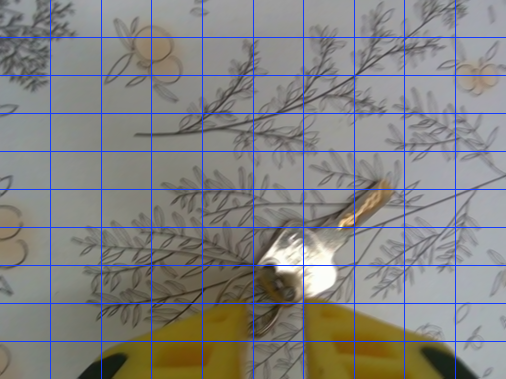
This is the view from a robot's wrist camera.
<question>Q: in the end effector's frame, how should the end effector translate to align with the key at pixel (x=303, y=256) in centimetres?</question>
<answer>right by 1.0 centimetres; up by 0.8 centimetres</answer>
